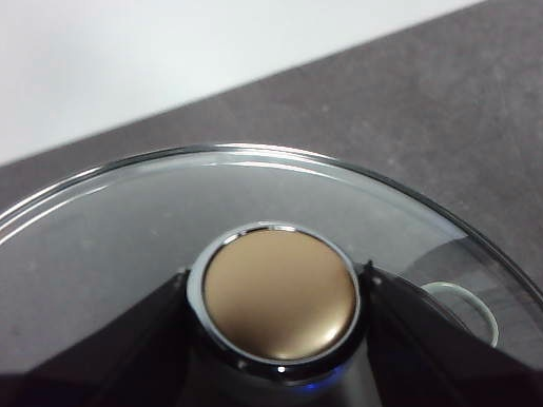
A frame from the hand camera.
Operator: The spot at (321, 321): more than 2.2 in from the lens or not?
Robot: Yes
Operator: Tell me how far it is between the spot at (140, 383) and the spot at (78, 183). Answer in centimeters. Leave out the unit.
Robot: 13.8
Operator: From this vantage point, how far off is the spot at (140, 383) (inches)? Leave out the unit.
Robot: 3.6
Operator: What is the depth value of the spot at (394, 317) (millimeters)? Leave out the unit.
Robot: 100
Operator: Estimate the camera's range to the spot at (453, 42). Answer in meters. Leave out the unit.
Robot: 0.877
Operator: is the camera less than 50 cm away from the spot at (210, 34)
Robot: No
